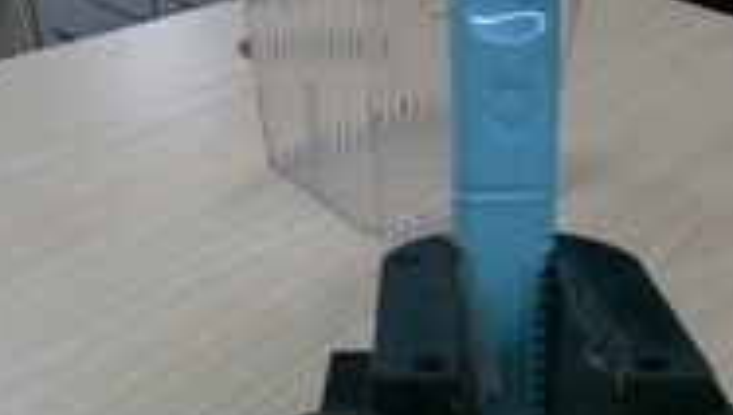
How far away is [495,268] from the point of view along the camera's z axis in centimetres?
8.6

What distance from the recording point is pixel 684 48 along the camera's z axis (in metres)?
0.486

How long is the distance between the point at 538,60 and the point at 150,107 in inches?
14.19

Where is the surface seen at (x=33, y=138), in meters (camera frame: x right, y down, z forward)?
(-0.148, -0.030, 0.393)

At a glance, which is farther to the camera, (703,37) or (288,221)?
(703,37)

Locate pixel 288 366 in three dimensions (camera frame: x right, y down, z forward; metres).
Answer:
(-0.024, 0.050, 0.267)

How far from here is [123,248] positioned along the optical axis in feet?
1.051

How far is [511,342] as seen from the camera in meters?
0.088

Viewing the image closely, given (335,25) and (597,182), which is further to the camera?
(597,182)

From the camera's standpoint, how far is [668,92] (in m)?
0.436

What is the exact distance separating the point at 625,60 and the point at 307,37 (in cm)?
23.5

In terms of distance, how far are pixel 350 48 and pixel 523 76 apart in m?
0.211

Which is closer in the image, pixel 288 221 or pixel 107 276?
pixel 107 276

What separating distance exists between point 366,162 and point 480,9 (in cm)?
22.9

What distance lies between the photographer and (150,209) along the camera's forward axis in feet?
1.126

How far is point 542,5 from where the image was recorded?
81mm

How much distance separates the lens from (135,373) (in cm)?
26.4

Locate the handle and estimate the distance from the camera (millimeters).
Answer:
[503,72], 82 millimeters
